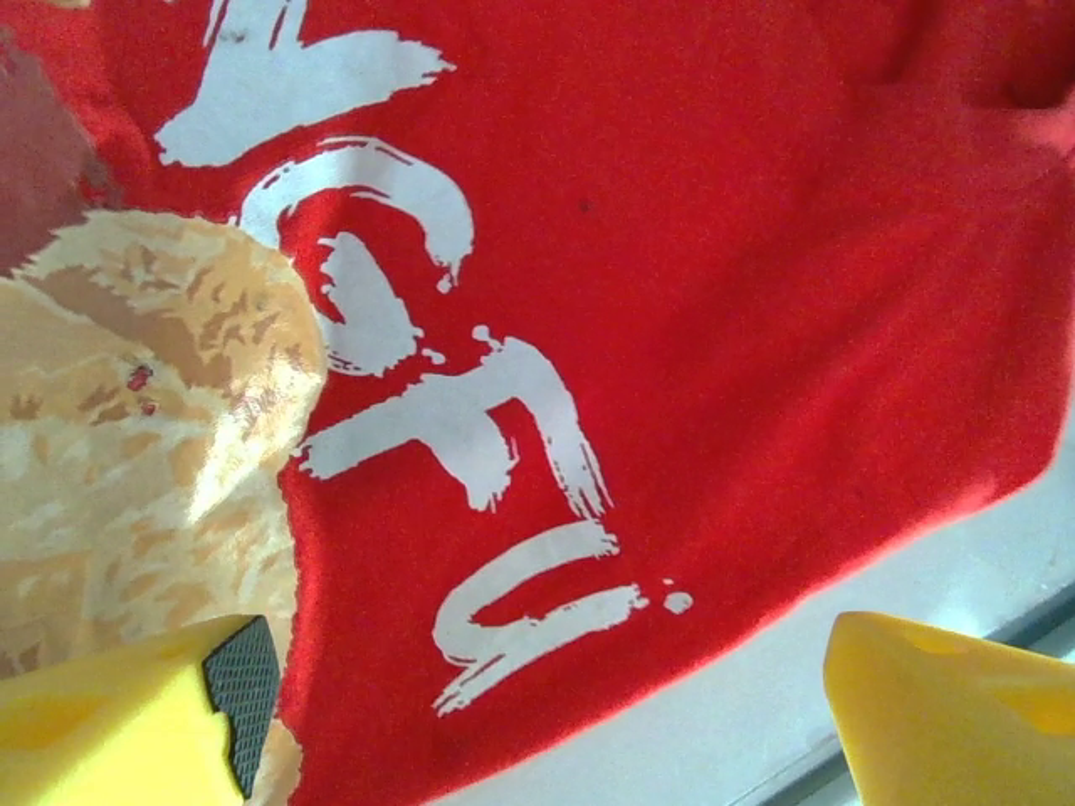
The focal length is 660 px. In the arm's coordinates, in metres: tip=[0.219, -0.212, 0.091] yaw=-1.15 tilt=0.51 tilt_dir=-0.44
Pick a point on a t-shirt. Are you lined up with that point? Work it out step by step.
T-shirt: pixel (689, 286)
Going straight down, the gripper lands at: (440, 524)
Gap right in the picture ≈ 0.063 m
Gap up in the picture ≈ 0.054 m
Picture right, in the arm's axes = (cos(yaw), sin(yaw)) = (cos(-1.15), sin(-1.15)) = (0.408, -0.913)
Picture up, in the arm's axes = (-sin(yaw), cos(yaw)) = (0.913, 0.408)
Move = gap right × picture right + gap up × picture up = 0.063 × (0.408, -0.913) + 0.054 × (0.913, 0.408) = (0.075, -0.035) m
Target = tip + move = (0.219, -0.212) + (0.075, -0.035) = (0.294, -0.247) m
Length of the move = √(0.075² + (-0.035)²) = 0.083 m
Lined up (within 0.02 m)? 0.083 ≥ 0.02, so no
